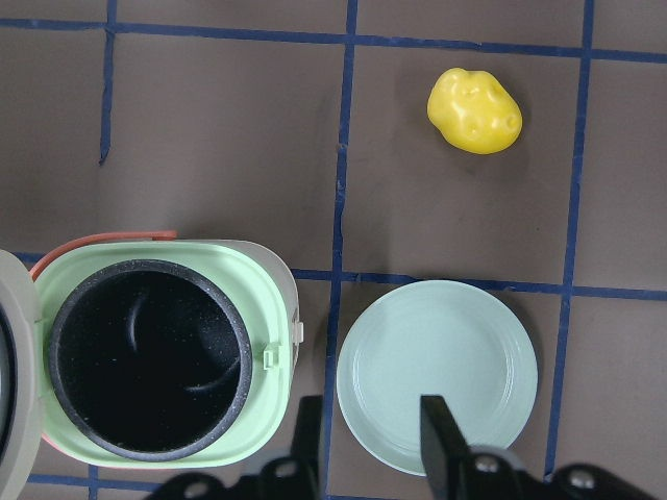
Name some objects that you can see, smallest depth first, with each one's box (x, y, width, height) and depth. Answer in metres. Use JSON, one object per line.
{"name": "yellow potato", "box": [427, 68, 95, 86], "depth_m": 0.439}
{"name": "white plate", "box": [337, 281, 201, 194], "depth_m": 0.489}

